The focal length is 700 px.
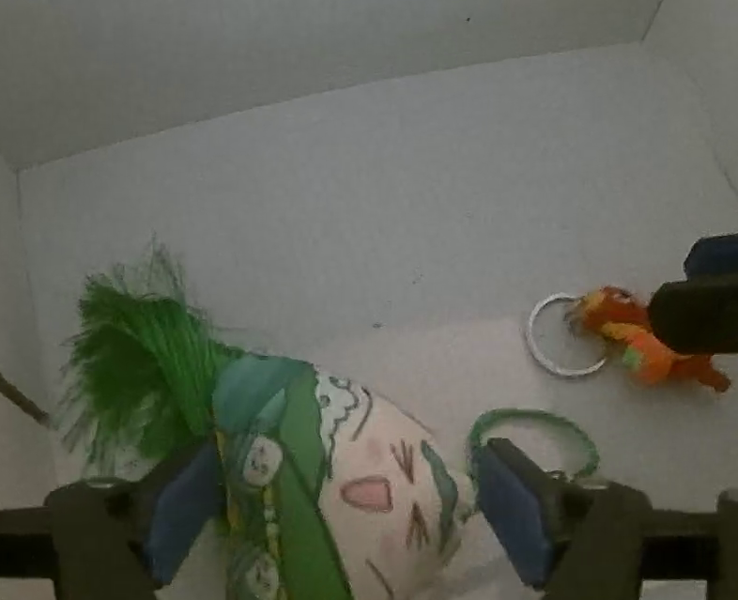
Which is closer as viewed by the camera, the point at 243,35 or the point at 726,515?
the point at 726,515

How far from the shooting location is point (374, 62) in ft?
0.75

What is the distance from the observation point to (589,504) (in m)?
0.10

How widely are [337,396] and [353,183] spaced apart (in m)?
0.09

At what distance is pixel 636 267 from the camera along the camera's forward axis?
208 millimetres

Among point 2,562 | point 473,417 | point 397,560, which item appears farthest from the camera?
point 473,417

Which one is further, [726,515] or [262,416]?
[262,416]

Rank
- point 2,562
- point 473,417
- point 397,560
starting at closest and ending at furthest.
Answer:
point 2,562 → point 397,560 → point 473,417

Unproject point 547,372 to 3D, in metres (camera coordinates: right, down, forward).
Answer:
(0.051, 0.021, 0.191)

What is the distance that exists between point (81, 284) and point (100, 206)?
27mm

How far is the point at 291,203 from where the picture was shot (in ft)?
0.69

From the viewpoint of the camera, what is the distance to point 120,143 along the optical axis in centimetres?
22.0

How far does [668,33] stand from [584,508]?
226 mm

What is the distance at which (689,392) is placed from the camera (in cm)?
19.6

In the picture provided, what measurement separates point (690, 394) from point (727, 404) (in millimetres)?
15

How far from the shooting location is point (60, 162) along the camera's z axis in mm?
215

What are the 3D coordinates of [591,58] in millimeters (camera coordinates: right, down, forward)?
(89, -96, 255)

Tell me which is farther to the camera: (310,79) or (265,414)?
(310,79)

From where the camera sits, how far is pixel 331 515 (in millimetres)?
129

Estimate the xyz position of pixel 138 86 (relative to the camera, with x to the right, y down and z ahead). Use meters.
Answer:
(-0.073, -0.067, 0.205)

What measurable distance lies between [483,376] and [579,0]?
147 mm

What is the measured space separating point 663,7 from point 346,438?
0.22 m

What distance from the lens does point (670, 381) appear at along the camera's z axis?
0.20m
